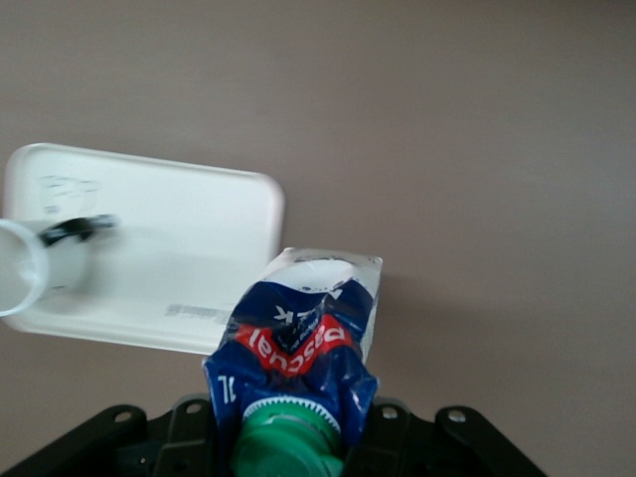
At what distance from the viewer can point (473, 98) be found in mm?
449

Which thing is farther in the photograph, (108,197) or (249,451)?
(108,197)

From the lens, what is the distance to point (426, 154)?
0.454 m

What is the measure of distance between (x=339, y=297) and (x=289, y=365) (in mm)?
36

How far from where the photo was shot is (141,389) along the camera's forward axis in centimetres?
47.0

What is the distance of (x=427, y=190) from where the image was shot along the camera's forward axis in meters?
0.457

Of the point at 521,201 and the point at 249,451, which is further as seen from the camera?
the point at 521,201

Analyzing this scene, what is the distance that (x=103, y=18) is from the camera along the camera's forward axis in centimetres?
43.7

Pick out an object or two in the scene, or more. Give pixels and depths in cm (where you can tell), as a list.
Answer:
- cup (31, 267)
- tray (179, 238): 45.6 cm
- milk (298, 337): 12.9 cm

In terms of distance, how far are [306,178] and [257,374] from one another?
357 millimetres

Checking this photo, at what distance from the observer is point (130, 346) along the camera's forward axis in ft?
1.525

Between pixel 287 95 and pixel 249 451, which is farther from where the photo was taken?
pixel 287 95

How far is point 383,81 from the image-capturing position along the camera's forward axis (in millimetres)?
447

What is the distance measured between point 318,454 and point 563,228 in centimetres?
47.2

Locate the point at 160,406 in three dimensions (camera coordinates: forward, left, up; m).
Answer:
(0.472, 0.198, -0.206)

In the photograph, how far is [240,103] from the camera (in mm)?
446

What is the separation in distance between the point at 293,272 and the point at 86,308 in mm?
407

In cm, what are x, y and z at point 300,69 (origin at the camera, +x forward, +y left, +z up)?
(44.4, 2.3, 19.8)
